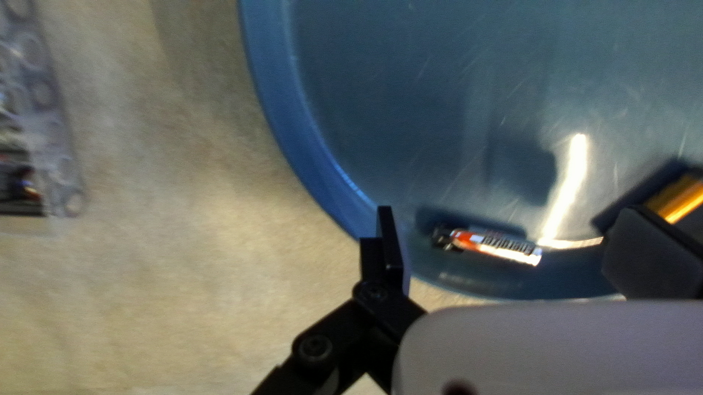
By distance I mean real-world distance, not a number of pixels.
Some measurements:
### What distance is there between the spot at (581, 172) and the spot at (395, 64)? A rough figure will do.
I get 4 inches.

### Judge whether the spot at (205, 255) lies more than 4 inches away from the camera. (yes/no)
Yes

### Roughly how far is the spot at (85, 211) from the spot at (402, 280) in the actual scene? A rough figure will do.
Around 6 inches.

### For this image, determine the depth of the spot at (141, 20). A rough figure will do.
It's about 6 inches away.

### Find the depth of the spot at (499, 371). A rough figure will do.
3 inches or so.

### Pick the nearer of the spot at (402, 280) and the spot at (395, 64).
The closer one is the spot at (402, 280).

